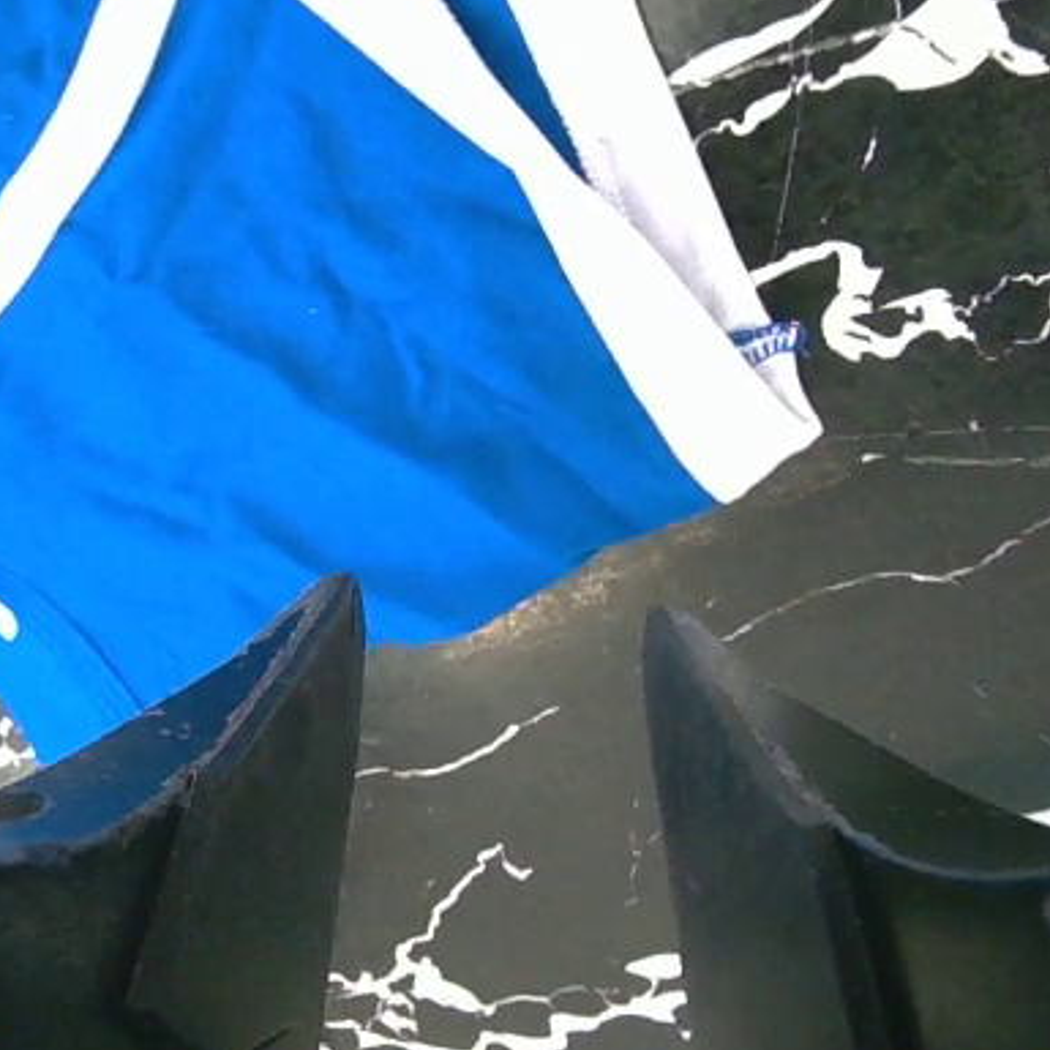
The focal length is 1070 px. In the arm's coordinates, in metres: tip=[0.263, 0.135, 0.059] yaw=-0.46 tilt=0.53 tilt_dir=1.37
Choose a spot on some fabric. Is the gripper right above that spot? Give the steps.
Fabric: at (115, 219)
Going straight down, the gripper lands at: (533, 507)
Offset right in the image ≈ -0.071 m
Offset up in the image ≈ 0.051 m
Image right, in the arm's axes = (cos(yaw), sin(yaw)) = (cos(-0.46), sin(-0.46)) = (0.896, -0.444)
Image up, in the arm's axes = (-sin(yaw), cos(yaw)) = (0.444, 0.896)
Move = offset right × image right + offset up × image up = -0.071 × (0.896, -0.444) + 0.051 × (0.444, 0.896) = (-0.041, 0.077) m
Goal = tip + move = (0.263, 0.135) + (-0.041, 0.077) = (0.222, 0.212) m
Distance to move = √((-0.041)² + 0.077²) = 0.087 m
Lined up (within 0.02 m)? 0.087 ≥ 0.02, so no
